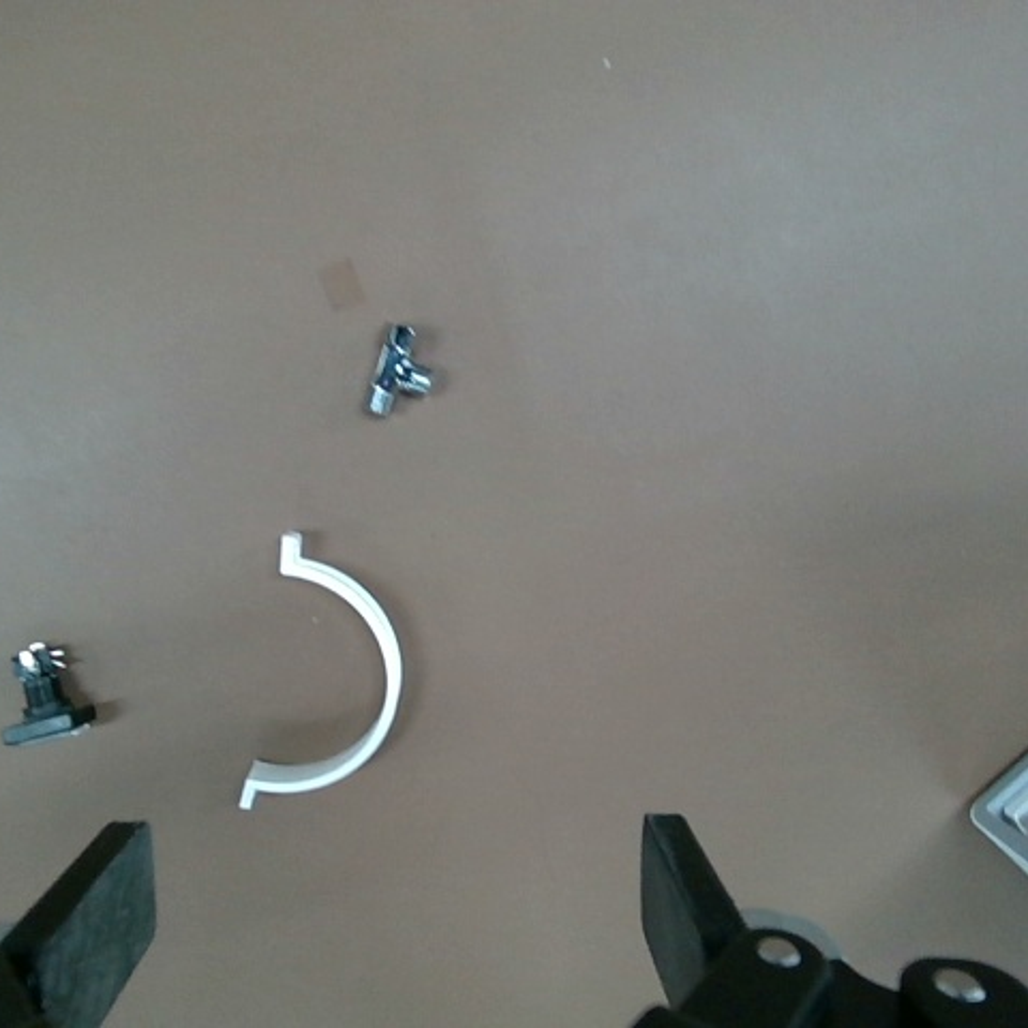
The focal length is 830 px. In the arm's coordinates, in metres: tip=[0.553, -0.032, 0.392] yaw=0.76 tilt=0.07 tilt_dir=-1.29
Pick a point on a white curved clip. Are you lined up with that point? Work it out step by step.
White curved clip: pixel (268, 776)
Where the gripper would land: (457, 528)
Gap right in the picture: about -0.135 m
Gap up in the picture: about -0.170 m
Picture right, in the arm's axes = (cos(yaw), sin(yaw)) = (cos(0.76), sin(0.76)) = (0.725, 0.689)
Picture up, in the arm's axes = (-sin(yaw), cos(yaw)) = (-0.689, 0.725)
Move = gap right * picture right + gap up * picture up = -0.135 * (0.725, 0.689) + (-0.170) * (-0.689, 0.725) = (0.019, -0.216) m
New position = tip + move = (0.553, -0.032) + (0.019, -0.216) = (0.572, -0.248) m
Length of the move = sqrt(0.019^2 + (-0.216)^2) = 0.217 m
Lined up (within 0.02 m)? 0.217 >= 0.02, so no
